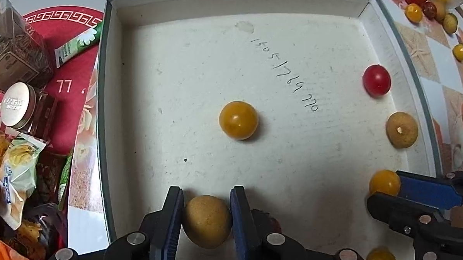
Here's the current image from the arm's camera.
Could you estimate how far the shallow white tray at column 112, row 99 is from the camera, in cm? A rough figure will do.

13 cm, roughly.

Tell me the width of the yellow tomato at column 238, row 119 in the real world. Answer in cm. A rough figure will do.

I'd estimate 2 cm.

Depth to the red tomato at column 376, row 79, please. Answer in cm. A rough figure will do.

The depth is 13 cm.

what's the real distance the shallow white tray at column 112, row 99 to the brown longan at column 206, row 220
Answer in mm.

It comes to 85 mm.

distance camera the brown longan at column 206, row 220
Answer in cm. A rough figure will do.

Its depth is about 10 cm.

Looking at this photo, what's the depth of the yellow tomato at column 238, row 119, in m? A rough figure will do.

It's 0.12 m away.

